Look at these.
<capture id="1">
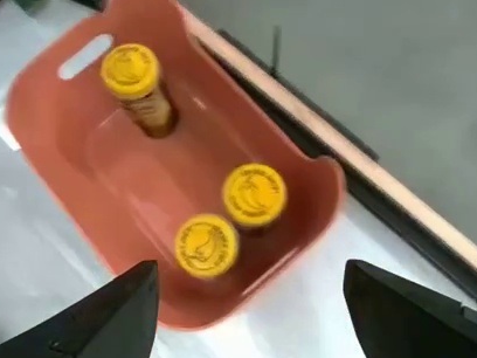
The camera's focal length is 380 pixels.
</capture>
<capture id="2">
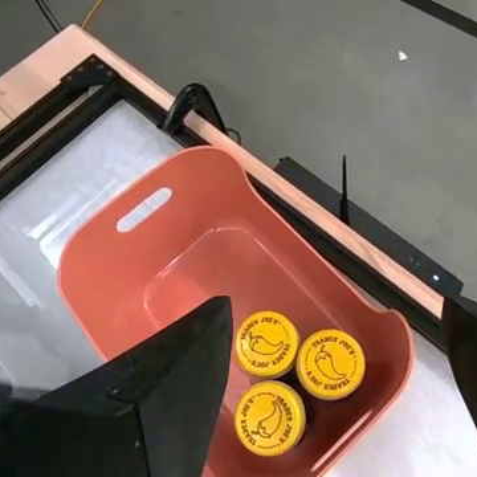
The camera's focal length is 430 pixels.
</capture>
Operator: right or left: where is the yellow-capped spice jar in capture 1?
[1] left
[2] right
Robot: [1] left
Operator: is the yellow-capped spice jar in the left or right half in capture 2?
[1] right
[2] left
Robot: [1] right
